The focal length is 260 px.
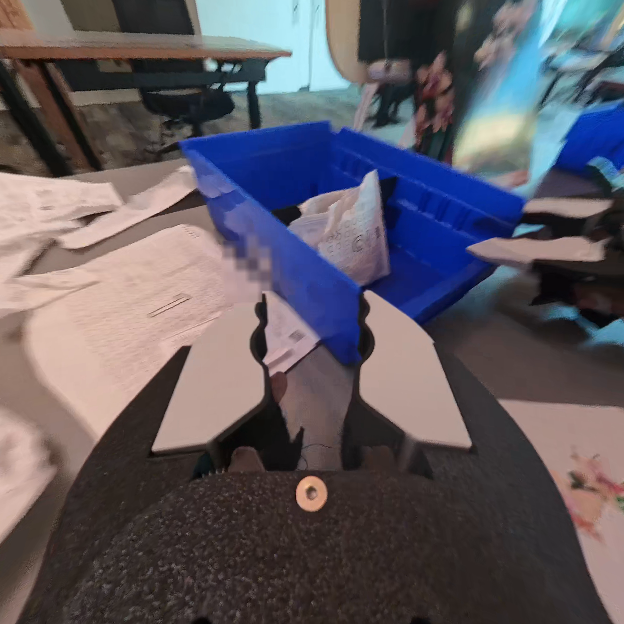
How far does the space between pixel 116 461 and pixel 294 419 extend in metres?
0.147

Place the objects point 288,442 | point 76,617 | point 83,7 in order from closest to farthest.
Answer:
point 76,617
point 288,442
point 83,7

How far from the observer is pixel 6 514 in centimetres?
13.4

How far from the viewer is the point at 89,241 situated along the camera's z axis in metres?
0.311

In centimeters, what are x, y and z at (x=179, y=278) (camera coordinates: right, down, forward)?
(-14.1, -3.6, 27.9)

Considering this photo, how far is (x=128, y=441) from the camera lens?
0.207ft

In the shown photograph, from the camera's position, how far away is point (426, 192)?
11.59 inches

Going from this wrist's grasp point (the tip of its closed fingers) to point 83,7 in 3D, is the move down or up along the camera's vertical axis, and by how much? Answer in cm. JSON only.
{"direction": "up", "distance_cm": 457.2}

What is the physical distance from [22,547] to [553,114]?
18.925 ft

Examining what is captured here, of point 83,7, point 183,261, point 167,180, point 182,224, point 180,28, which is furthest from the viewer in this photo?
point 83,7

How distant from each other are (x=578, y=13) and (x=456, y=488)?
739.3 cm

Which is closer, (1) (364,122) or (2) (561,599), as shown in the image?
(2) (561,599)

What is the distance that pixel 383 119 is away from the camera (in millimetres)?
2389

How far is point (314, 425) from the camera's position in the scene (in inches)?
7.57

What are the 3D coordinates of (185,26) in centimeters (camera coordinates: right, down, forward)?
(-86.6, -195.3, 179.1)

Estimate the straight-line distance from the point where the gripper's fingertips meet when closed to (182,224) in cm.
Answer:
28.8

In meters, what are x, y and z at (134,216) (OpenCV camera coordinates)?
(-0.239, -0.129, 0.353)

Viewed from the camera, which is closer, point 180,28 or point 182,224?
point 182,224

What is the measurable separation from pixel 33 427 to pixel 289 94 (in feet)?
17.132

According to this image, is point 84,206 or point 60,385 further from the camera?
point 84,206

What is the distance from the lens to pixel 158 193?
388mm

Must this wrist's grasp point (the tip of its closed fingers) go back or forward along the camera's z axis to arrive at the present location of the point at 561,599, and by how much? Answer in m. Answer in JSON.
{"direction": "back", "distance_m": 0.104}

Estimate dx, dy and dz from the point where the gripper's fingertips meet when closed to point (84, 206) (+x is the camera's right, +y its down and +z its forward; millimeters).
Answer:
(-307, -134, 208)

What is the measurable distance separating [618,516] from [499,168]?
16.34 inches

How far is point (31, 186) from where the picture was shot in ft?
1.214

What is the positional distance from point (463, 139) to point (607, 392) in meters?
0.319

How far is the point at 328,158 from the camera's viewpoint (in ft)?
1.266
